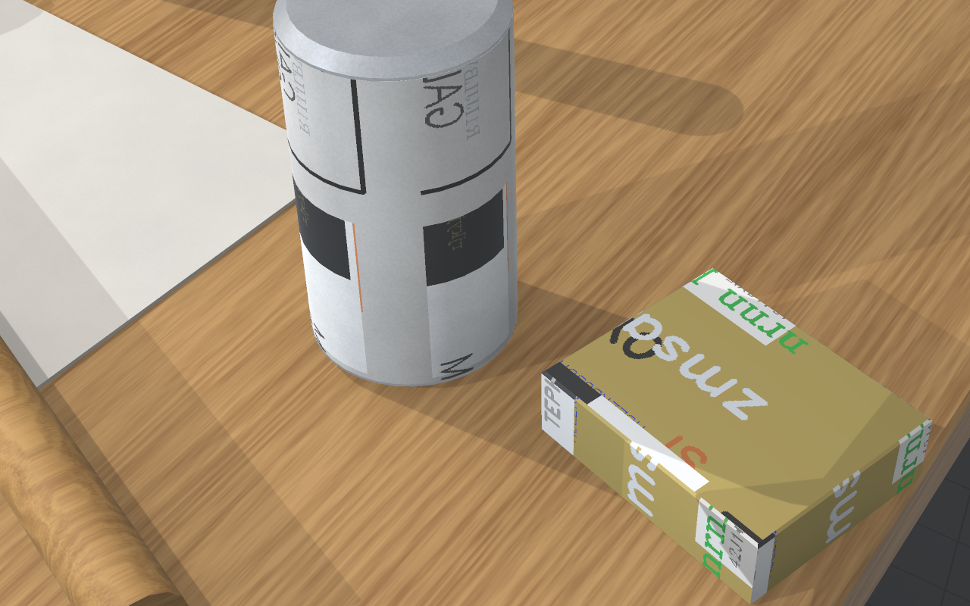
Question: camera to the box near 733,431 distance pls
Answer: 465 mm

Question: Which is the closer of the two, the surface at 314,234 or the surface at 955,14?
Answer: the surface at 314,234

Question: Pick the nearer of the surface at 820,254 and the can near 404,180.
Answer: the can near 404,180

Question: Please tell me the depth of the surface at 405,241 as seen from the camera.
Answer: 471 mm

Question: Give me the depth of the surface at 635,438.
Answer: 463 mm

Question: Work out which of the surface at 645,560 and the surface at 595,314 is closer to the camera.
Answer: the surface at 645,560

